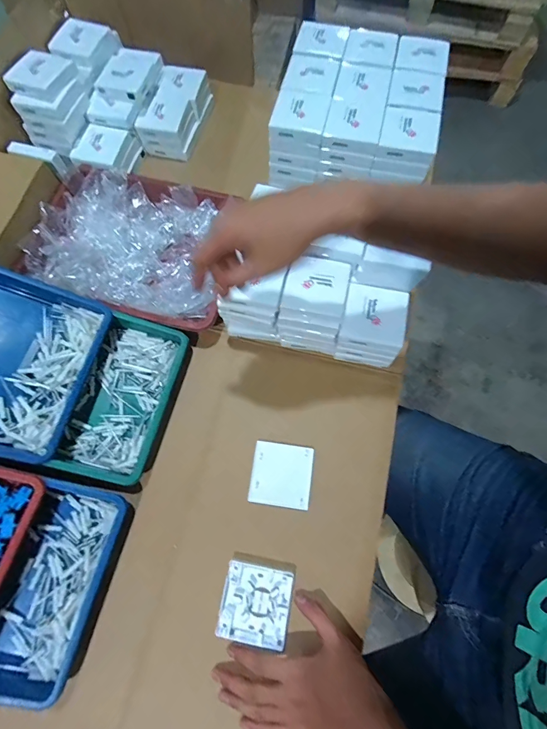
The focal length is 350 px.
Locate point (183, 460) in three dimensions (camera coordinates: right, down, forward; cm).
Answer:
(-14.4, 15.3, 56.6)

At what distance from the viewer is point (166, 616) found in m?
0.495

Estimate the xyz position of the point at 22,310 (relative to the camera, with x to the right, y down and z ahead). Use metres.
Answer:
(-0.370, -0.079, 0.521)

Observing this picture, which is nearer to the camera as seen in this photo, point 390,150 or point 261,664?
point 261,664

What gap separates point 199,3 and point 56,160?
0.395 m

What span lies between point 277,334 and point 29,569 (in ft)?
1.503

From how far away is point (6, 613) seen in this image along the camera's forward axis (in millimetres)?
448

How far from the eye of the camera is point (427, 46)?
0.579 meters

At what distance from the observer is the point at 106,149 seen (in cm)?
63.9

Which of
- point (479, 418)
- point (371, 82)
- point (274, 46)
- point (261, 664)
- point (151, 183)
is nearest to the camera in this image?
point (261, 664)

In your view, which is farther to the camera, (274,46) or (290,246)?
(274,46)

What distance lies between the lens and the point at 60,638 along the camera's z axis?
0.446 m

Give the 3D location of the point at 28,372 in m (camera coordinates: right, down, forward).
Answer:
(-0.345, 0.010, 0.498)

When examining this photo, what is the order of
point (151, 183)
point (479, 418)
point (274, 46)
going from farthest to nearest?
1. point (274, 46)
2. point (479, 418)
3. point (151, 183)

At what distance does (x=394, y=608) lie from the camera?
107.9 cm

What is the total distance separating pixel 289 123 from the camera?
0.539 meters

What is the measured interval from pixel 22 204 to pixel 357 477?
694 millimetres

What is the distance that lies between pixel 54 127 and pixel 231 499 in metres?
0.716

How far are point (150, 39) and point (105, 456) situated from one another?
82.0cm

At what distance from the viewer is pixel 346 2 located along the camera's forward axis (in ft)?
4.752

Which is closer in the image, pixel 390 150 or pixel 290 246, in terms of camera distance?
pixel 290 246

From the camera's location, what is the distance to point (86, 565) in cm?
47.4

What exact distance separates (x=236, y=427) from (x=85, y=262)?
0.376m
